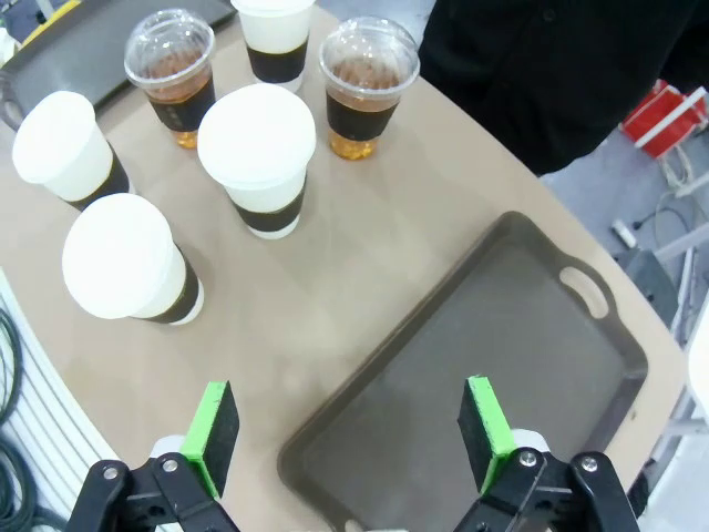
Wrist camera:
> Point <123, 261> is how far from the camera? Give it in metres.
0.24 metres.
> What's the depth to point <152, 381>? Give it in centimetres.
37 centimetres.
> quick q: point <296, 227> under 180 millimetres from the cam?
No.
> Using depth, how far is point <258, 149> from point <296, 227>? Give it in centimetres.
17 centimetres.
